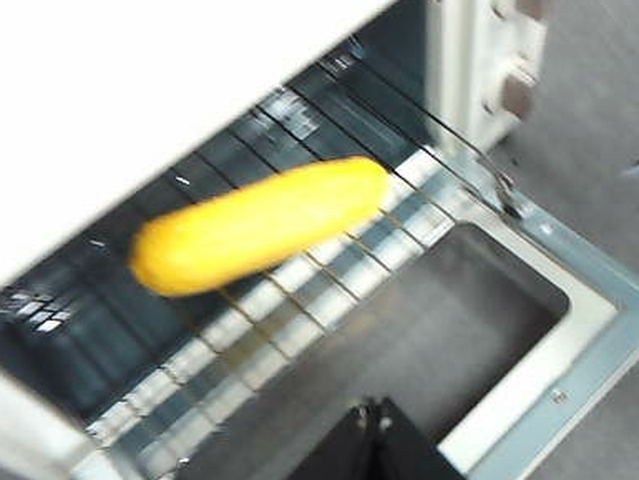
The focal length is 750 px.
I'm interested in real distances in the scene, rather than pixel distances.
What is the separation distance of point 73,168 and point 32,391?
0.10 metres

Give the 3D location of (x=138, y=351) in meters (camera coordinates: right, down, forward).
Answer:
(-0.104, 0.065, 0.443)

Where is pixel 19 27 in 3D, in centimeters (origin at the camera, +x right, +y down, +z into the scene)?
(-12.5, -8.9, 33.2)

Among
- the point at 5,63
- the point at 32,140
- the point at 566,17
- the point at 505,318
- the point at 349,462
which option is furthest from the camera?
the point at 566,17

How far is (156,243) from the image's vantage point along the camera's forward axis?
35.5 cm

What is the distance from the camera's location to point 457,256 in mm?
478

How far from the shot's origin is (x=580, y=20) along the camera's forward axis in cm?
56.4

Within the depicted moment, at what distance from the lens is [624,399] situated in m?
0.41

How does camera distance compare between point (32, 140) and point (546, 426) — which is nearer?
point (32, 140)

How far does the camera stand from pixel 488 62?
0.41 m

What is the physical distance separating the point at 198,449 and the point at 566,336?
21.7 centimetres

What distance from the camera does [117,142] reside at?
0.953 feet

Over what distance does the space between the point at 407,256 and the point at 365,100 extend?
0.11 metres

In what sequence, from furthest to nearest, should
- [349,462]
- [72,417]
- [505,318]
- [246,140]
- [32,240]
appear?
[246,140] → [505,318] → [72,417] → [32,240] → [349,462]

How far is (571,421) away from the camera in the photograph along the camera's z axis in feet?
1.21

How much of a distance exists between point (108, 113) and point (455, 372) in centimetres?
24.7

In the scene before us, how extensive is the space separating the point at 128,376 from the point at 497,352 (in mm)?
214

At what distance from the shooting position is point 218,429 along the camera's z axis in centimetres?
44.1

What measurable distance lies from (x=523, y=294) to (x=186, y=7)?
0.26m

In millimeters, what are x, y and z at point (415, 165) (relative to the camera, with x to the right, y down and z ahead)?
(57, -44, 442)

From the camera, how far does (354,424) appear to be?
0.380 ft

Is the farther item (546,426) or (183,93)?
(546,426)

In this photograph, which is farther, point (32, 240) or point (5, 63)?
point (5, 63)
